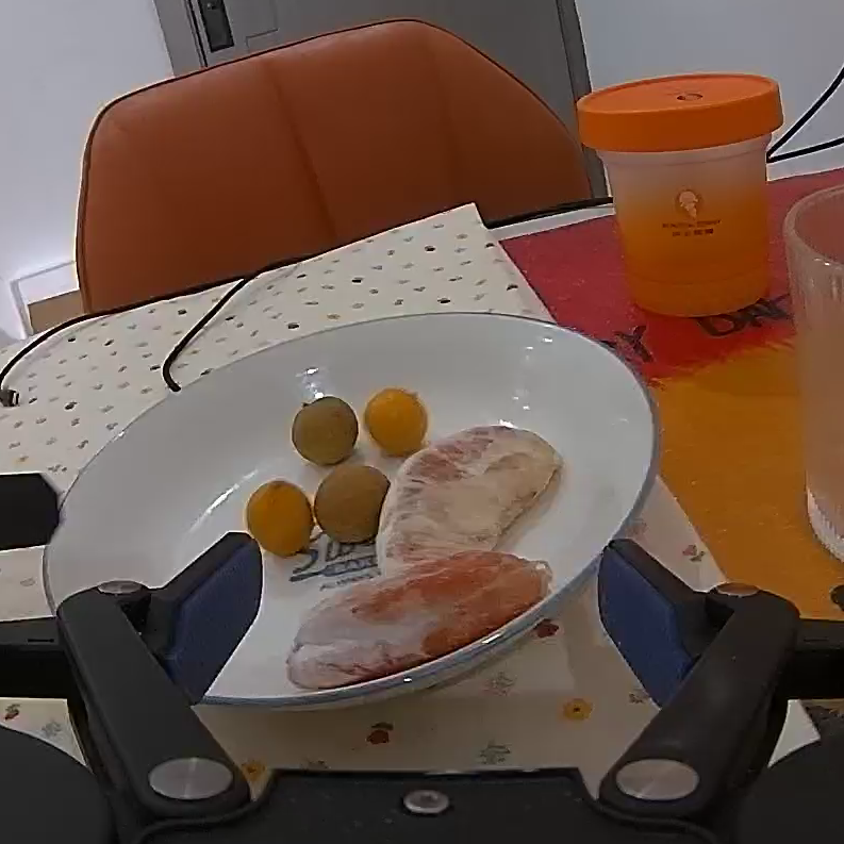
**Guess the length of the peeled pomelo segment located at (x=389, y=625). (in centimetres) Use a full sentence.**
The real-world length of the peeled pomelo segment located at (x=389, y=625) comes to approximately 7.0 cm.

**The white shallow plate located at (x=169, y=485) and the peeled pomelo segment located at (x=389, y=625): distance, in centimetres? Use a full sentence.**
The white shallow plate located at (x=169, y=485) and the peeled pomelo segment located at (x=389, y=625) sit about 14.7 cm from each other.

**Could you check which is nearer to the camera, the white shallow plate located at (x=169, y=485) or the peeled pomelo segment located at (x=389, y=625)? Use a full sentence.**
In the depth comparison of the white shallow plate located at (x=169, y=485) and the peeled pomelo segment located at (x=389, y=625), the closer one is the peeled pomelo segment.

**How far from the camera would you say the orange-lidded jar located at (x=678, y=145) is, in centimetres? Use a full sentence.**
The orange-lidded jar located at (x=678, y=145) is at a depth of 33.3 cm.

